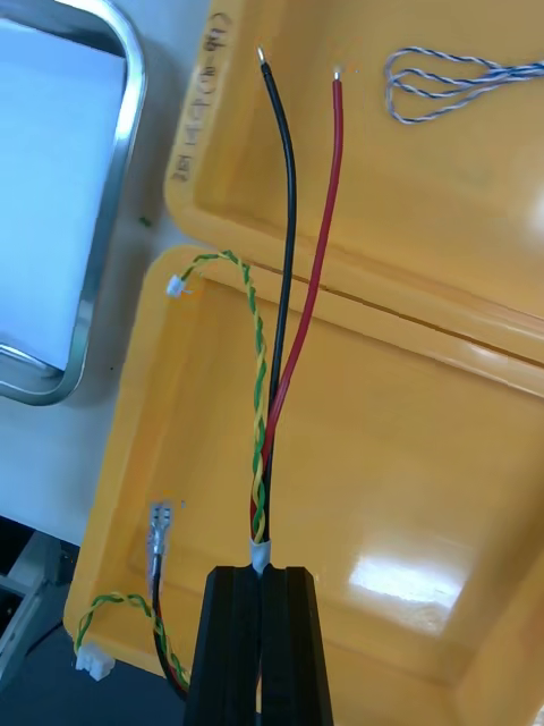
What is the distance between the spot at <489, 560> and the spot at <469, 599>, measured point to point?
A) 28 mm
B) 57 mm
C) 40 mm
C)
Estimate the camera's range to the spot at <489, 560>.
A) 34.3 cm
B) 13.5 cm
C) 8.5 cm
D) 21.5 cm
A)
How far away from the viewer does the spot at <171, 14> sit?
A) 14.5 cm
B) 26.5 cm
B)
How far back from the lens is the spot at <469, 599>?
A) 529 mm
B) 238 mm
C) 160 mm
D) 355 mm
D)
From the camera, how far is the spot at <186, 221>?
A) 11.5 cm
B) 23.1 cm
B)
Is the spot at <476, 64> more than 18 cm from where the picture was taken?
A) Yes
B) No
A)
